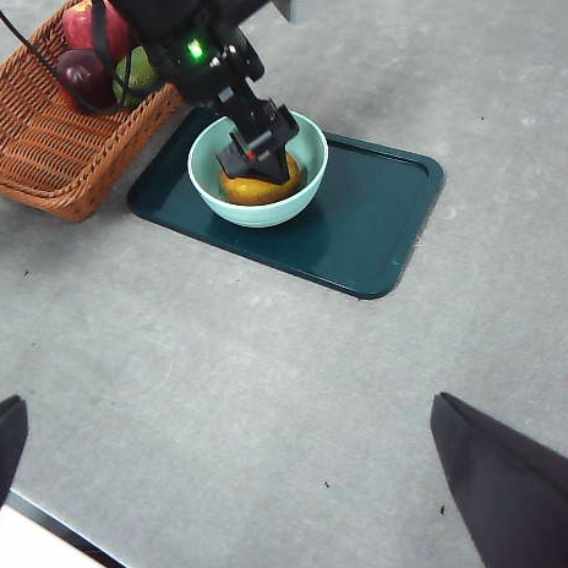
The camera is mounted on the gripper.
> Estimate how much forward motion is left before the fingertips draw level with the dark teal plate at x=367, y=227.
The dark teal plate at x=367, y=227 is 14.3in ahead.
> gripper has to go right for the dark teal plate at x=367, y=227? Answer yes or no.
yes
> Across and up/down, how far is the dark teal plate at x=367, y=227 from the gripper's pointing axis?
Go 4.8in right and 2.4in down.
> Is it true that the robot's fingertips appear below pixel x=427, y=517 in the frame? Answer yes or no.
No.
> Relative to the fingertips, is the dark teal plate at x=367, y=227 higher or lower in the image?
In the image, the dark teal plate at x=367, y=227 appears higher than the fingertips.
